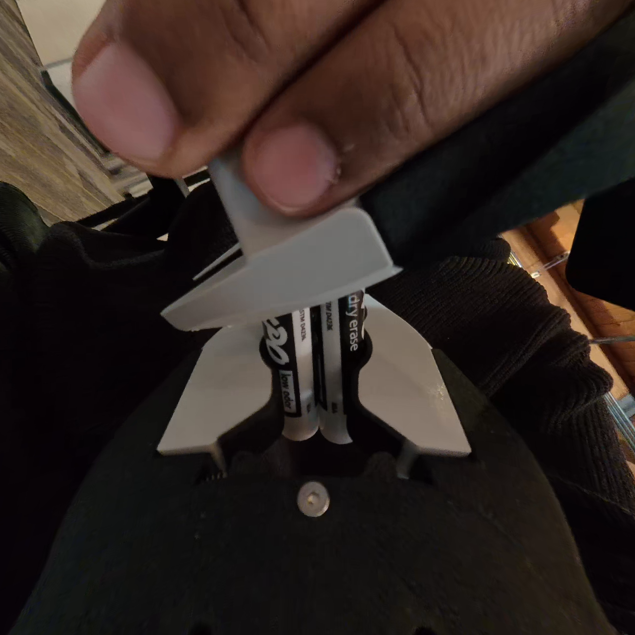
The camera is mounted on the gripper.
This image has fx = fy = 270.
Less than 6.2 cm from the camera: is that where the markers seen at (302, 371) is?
No.

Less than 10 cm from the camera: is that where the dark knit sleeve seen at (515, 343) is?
No.

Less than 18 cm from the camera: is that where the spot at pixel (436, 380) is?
Yes.

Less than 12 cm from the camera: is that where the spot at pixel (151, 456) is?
Yes.

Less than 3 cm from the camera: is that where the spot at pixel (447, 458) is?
No.

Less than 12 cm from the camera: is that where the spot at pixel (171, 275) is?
No.

